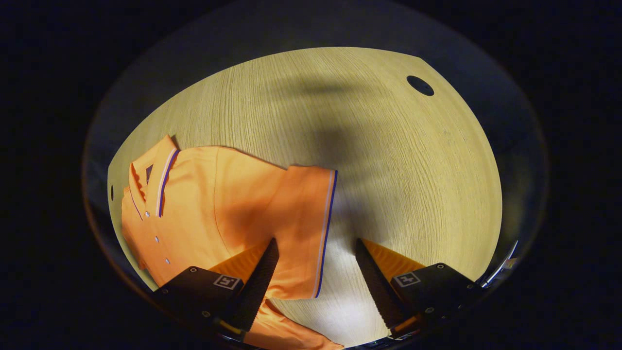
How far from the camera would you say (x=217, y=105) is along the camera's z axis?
164mm

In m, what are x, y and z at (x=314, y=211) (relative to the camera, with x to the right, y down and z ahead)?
(0.002, 0.034, 0.139)

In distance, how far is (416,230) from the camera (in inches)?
5.23

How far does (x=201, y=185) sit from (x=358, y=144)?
0.179 m

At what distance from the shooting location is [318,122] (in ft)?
0.511

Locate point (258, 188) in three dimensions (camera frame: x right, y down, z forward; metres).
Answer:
(-0.051, 0.010, 0.144)

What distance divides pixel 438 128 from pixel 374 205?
162 mm

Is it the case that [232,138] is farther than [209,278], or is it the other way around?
[232,138]

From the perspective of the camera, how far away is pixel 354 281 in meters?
0.126

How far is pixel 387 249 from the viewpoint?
0.365ft

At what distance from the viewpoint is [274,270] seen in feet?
0.426

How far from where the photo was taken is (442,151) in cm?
14.8

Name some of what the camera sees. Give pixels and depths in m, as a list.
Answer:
- wooden table [388, 160]: 0.147 m
- orange polo shirt [218, 214]: 0.139 m

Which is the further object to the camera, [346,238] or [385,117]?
[385,117]

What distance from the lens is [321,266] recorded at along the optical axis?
0.130 meters

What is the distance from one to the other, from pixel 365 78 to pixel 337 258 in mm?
257

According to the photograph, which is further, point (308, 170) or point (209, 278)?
point (308, 170)

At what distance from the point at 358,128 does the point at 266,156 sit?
0.335 feet
